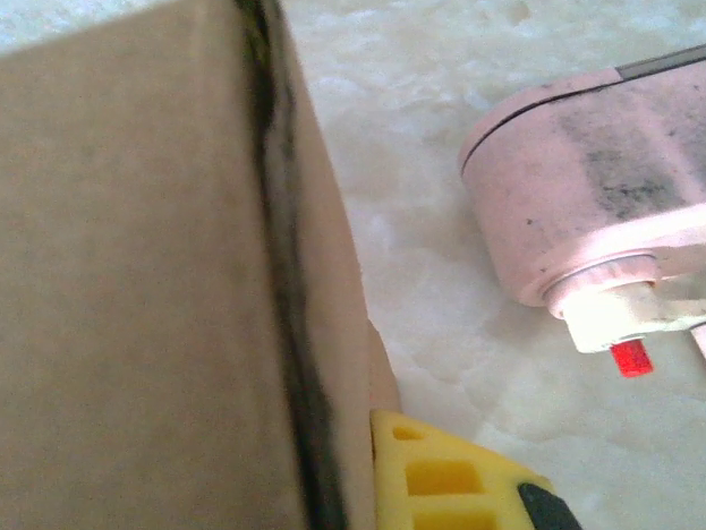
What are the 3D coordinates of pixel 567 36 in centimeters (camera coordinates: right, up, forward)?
(10.7, 11.4, 22.2)

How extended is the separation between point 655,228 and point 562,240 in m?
0.023

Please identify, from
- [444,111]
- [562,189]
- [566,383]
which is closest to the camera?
[562,189]

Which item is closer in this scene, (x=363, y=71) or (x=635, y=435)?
(x=635, y=435)

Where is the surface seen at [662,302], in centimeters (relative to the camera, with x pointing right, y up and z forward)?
(8.9, -1.1, 12.7)

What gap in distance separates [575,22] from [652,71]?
0.112 meters

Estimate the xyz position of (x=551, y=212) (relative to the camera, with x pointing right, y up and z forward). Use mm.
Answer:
(57, 15, 127)

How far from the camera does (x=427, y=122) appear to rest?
0.214 m

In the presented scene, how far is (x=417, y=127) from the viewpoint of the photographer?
21.4 centimetres

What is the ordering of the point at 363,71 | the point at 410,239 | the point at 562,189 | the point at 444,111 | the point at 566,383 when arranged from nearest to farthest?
the point at 562,189 < the point at 566,383 < the point at 410,239 < the point at 444,111 < the point at 363,71

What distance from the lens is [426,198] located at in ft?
0.643

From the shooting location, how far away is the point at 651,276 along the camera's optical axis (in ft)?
0.413

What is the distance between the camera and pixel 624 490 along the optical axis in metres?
0.139

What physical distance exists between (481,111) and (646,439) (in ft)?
0.494

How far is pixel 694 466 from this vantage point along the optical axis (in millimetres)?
139

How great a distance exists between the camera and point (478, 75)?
221mm

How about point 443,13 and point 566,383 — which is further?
point 443,13

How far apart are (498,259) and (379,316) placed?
0.052 meters

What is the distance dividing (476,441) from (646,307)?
6.9cm

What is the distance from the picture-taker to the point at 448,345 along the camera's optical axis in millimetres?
168

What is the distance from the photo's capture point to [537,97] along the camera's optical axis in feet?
0.459

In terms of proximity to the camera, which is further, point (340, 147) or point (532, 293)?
point (340, 147)

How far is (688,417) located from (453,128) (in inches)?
5.73
